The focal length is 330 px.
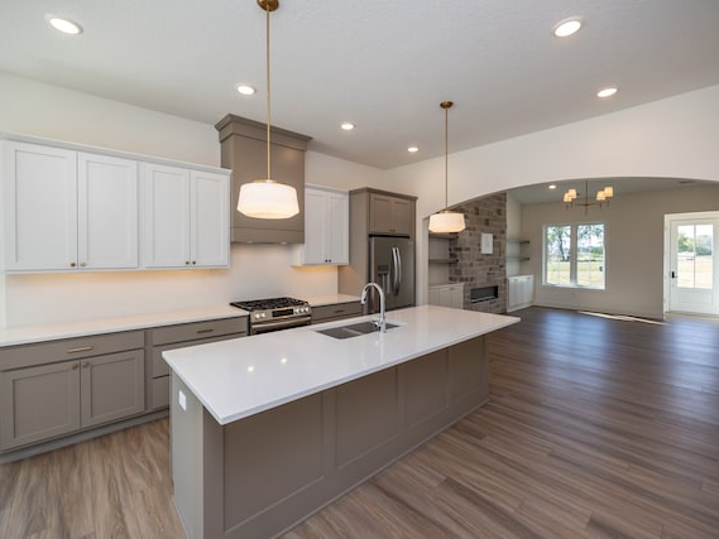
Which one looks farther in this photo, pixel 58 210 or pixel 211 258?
pixel 211 258

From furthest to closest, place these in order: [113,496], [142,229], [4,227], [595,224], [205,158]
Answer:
[595,224] → [205,158] → [142,229] → [4,227] → [113,496]

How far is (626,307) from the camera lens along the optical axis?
7748 millimetres

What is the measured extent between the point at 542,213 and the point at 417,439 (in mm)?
8438

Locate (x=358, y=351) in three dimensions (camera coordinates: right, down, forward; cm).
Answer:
(0, 50, 202)

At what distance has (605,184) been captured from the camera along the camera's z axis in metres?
6.85

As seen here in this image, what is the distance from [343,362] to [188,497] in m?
1.03

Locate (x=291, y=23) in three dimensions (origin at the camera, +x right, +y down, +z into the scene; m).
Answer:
(-0.41, -1.49, 2.02)

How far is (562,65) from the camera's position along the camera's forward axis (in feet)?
7.94

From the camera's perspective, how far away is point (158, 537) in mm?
1757

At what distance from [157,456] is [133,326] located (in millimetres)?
1029

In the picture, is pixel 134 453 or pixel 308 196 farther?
pixel 308 196

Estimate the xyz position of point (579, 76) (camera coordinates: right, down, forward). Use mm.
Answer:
(1728, -1516, 2560)

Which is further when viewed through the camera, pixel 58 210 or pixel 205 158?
pixel 205 158

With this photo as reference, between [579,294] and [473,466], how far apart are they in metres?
7.90

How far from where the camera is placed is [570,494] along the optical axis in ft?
6.66

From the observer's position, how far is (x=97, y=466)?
7.74 feet

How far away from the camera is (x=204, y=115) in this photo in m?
3.40

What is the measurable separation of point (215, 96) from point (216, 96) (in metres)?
0.01

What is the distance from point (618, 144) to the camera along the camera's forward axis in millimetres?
3172

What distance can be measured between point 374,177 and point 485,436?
3.99 metres

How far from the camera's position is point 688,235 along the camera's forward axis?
283 inches

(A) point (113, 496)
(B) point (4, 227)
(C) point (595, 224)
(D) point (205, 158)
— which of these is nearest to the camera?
(A) point (113, 496)
